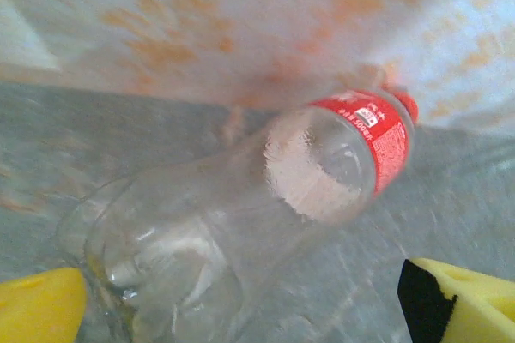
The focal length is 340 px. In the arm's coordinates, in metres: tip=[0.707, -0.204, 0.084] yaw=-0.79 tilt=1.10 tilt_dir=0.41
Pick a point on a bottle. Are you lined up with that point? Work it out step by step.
Bottle: at (178, 246)
Where the gripper would land if lowered vertically: (166, 295)
Offset right in the image ≈ 0.003 m
Offset up in the image ≈ 0.019 m
Image right, in the arm's axes = (cos(yaw), sin(yaw)) = (cos(-0.79), sin(-0.79)) = (0.704, -0.710)
Image up, in the arm's axes = (-sin(yaw), cos(yaw)) = (0.710, 0.704)
Move = offset right * image right + offset up * image up = 0.003 * (0.704, -0.710) + 0.019 * (0.710, 0.704) = (0.016, 0.011) m
Target = tip + move = (0.707, -0.204) + (0.016, 0.011) = (0.723, -0.193) m
Distance to move = sqrt(0.016^2 + 0.011^2) = 0.019 m
Lined up (within 0.02 m)? 0.019 < 0.02, so yes
